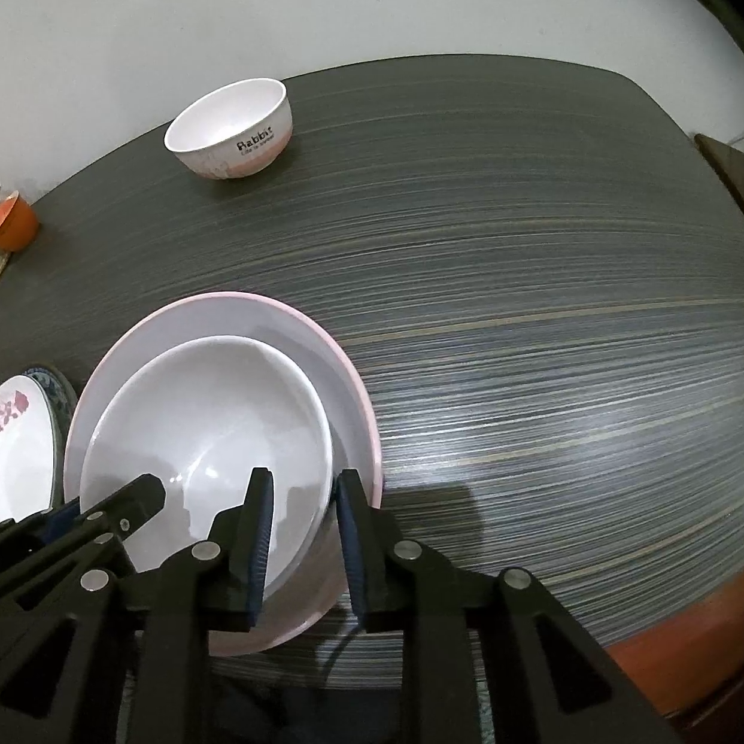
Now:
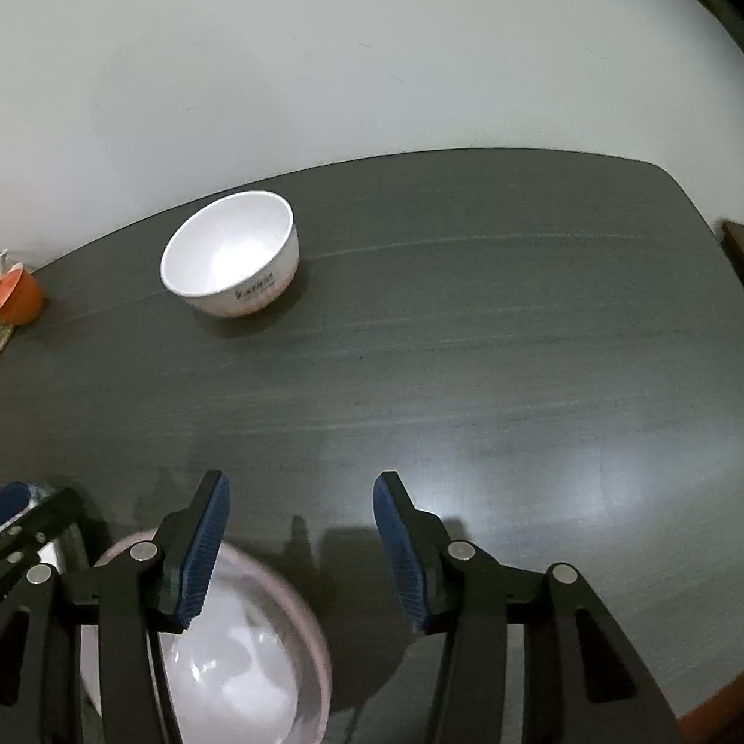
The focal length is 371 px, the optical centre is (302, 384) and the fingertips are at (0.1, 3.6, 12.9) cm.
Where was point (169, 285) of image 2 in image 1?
[172, 149]
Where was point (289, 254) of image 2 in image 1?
[285, 114]
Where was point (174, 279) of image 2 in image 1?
[178, 143]
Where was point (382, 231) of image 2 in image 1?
[367, 109]
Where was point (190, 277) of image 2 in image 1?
[193, 140]
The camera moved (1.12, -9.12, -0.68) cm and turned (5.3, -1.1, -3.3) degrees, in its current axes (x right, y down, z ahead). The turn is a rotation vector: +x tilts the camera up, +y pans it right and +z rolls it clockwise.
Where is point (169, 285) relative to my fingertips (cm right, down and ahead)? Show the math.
Same point in image 1: (172, 149)
Lens distortion: too large to triangulate
Estimated depth ≈ 25.6 cm
Right of the camera ≈ -9.9 cm
Down from the camera ≈ -7.4 cm
From the fingertips = (right, down, depth) - fingertips = (-9.9, -7.4, 25.6) - (0.1, 3.6, 12.9) = (-10.0, -11.0, 12.7) cm
Would closing now pinch that exact spot? no
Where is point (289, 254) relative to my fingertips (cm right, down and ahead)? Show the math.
Same point in image 1: (285, 114)
Lens distortion: too large to triangulate
Estimated depth ≈ 25.0 cm
Right of the camera ≈ -0.9 cm
Down from the camera ≈ -9.2 cm
From the fingertips = (right, down, depth) - fingertips = (-0.9, -9.2, 25.0) - (0.1, 3.6, 12.9) = (-1.0, -12.8, 12.1) cm
Would closing now pinch that exact spot? no
